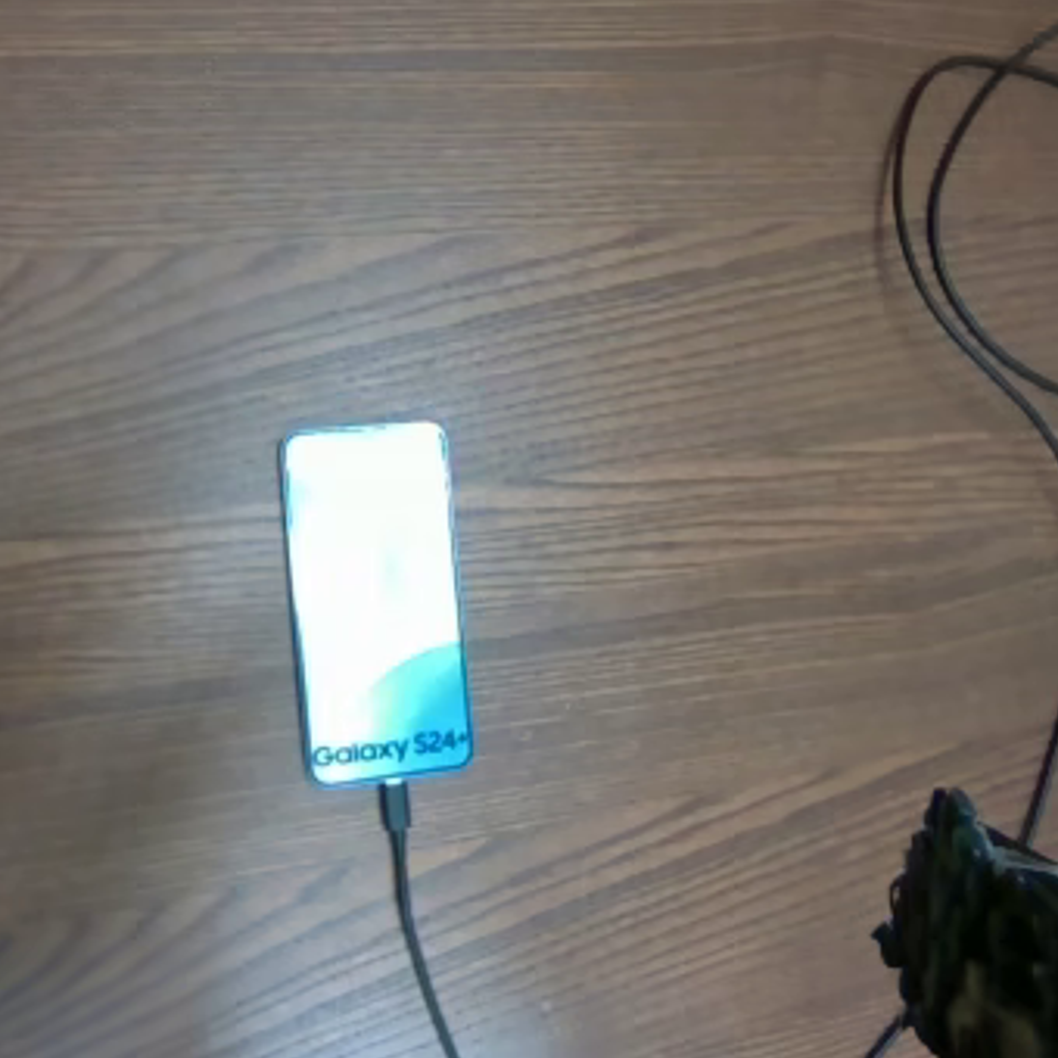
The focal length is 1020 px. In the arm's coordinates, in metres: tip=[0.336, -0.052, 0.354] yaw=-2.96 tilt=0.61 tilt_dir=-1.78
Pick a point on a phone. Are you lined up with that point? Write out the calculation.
Phone: pixel (368, 514)
Spot straight below the gripper: (225, 660)
Gap right in the image ≈ 0.061 m
Gap up in the image ≈ 0.065 m
Image right, in the arm's axes = (cos(yaw), sin(yaw)) = (cos(-2.96), sin(-2.96)) = (-0.984, -0.181)
Image up, in the arm's axes = (-sin(yaw), cos(yaw)) = (0.181, -0.984)
Move = gap right × image right + gap up × image up = 0.061 × (-0.984, -0.181) + 0.065 × (0.181, -0.984) = (-0.048, -0.075) m
Goal = tip + move = (0.336, -0.052) + (-0.048, -0.075) = (0.288, -0.127) m
Distance to move = √((-0.048)² + (-0.075)²) = 0.089 m
Lined up (within 0.02 m)? 0.089 ≥ 0.02, so no
